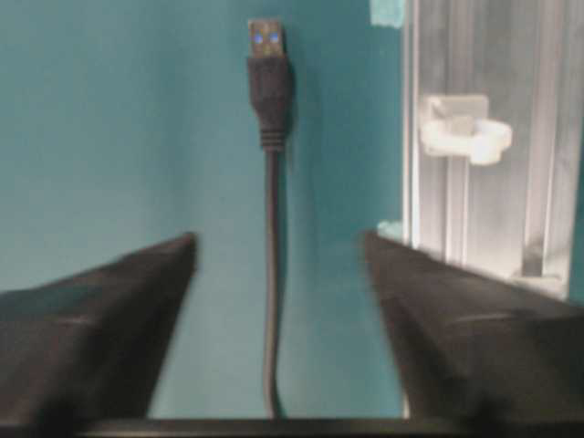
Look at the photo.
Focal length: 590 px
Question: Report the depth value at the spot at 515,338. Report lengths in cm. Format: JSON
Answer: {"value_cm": 8.1}

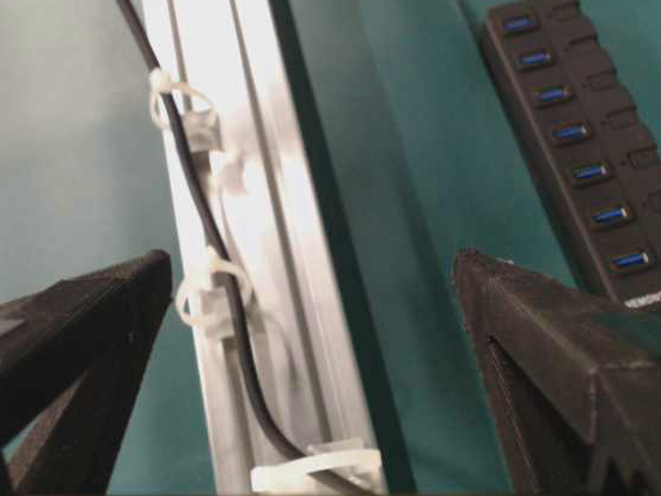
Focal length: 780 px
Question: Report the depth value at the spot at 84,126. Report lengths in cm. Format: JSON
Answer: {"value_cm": 38.4}

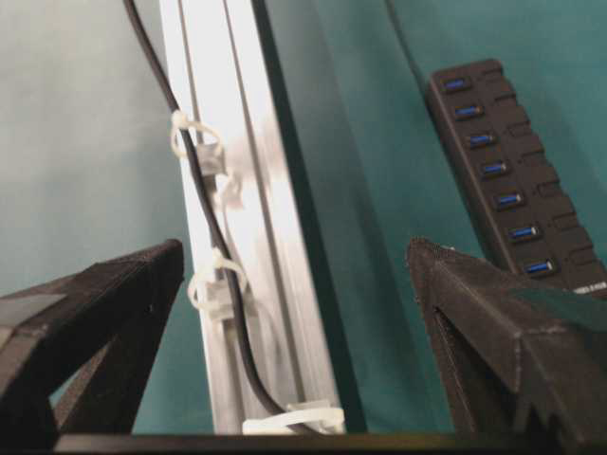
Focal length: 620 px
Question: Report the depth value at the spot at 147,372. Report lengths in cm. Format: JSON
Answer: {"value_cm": 13.6}

